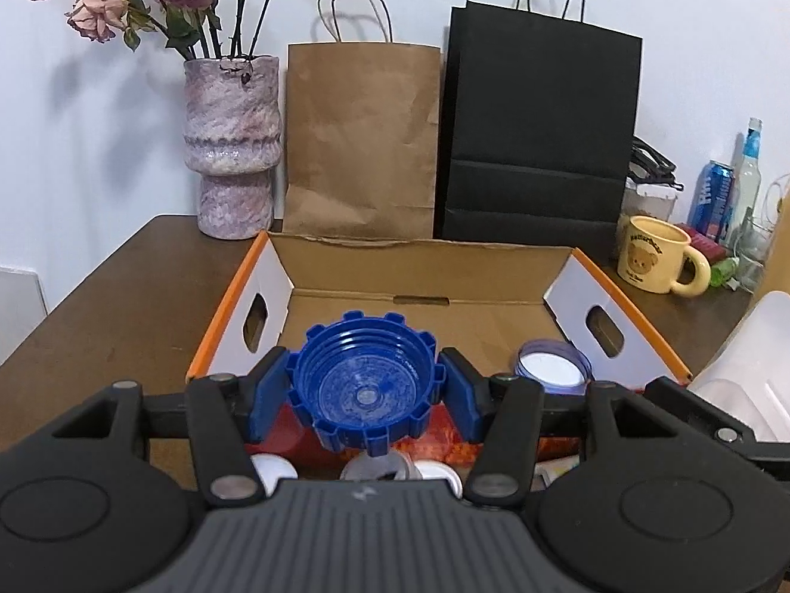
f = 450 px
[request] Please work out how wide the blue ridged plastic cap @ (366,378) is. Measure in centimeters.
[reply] 4.8 centimeters.
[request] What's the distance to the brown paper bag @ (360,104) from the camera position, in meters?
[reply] 0.553 meters.
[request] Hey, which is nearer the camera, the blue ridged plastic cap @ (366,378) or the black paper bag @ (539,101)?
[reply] The blue ridged plastic cap.
